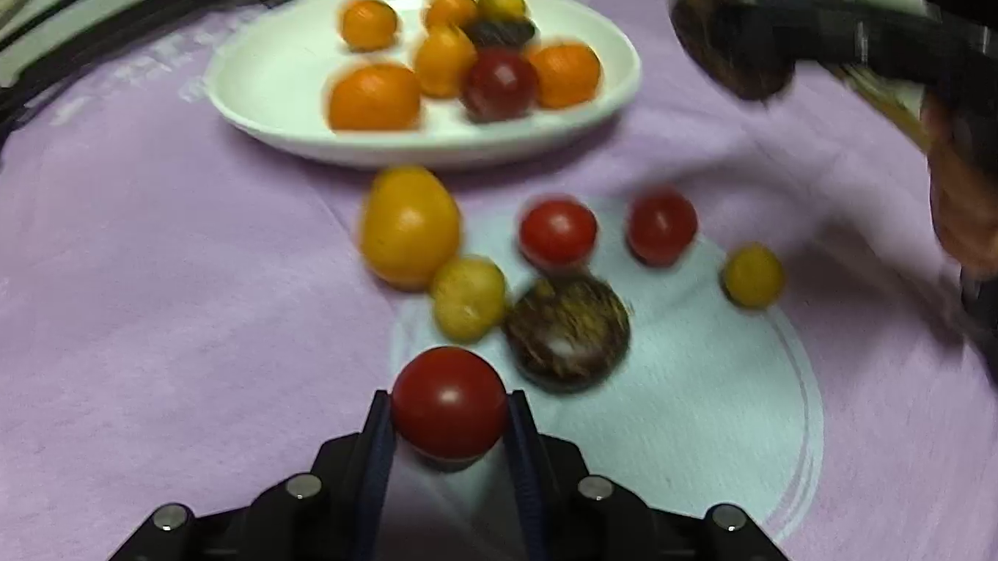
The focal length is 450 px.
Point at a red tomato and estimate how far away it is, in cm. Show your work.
Pixel: (449, 402)
Opposite edges: (407, 363), (491, 447)
Size in pixels = sqrt((491 - 407)**2 + (447 - 363)**2) = 119 px
Actual size ~ 3.0 cm
Distance from the camera = focal length * actual size / size in pixels = 450 * 3.0 / 119 = 11.3 cm
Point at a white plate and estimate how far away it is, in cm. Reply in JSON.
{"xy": [272, 64], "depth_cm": 25.6}
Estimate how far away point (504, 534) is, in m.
0.112
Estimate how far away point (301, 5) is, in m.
0.280
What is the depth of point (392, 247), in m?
0.144
